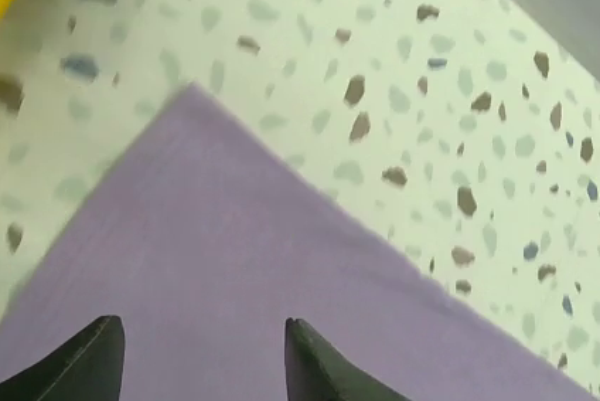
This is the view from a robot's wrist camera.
how much further does the gripper need to advance to be level with the lavender cloth located at (203, 244)
Give it in centimetres. about 12.1 centimeters
